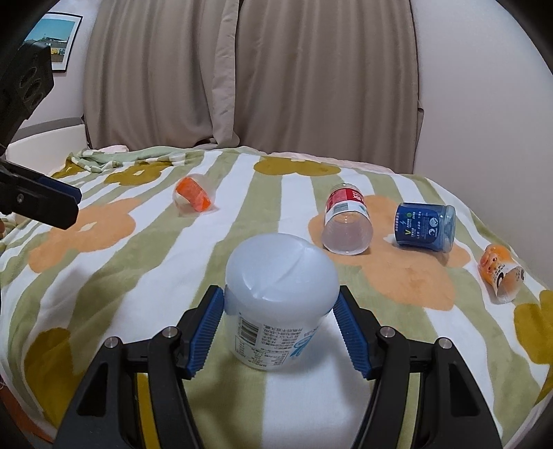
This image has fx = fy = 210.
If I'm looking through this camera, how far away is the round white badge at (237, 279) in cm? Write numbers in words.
Round white badge not visible.
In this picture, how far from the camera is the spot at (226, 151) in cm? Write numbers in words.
Seventy-one centimetres.
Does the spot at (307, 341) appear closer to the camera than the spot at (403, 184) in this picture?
Yes.
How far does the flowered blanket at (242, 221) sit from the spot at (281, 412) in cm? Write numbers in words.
Twenty-seven centimetres.
